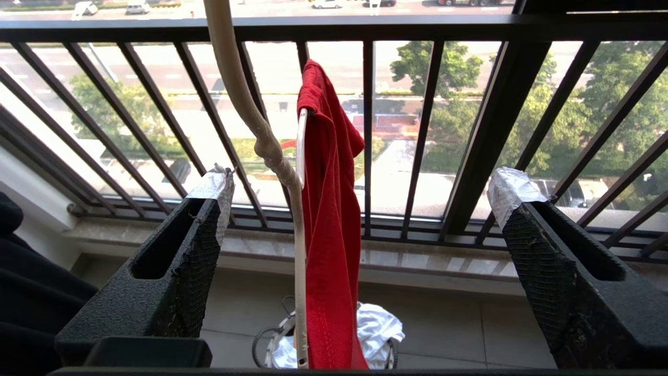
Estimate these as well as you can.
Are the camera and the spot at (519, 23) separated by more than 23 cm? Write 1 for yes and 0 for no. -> 1
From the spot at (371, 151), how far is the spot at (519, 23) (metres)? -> As the crow flies, the spot at (371, 151) to the spot at (519, 23) is 0.472 m.
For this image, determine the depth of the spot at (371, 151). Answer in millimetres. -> The spot at (371, 151) appears at a camera distance of 941 mm.
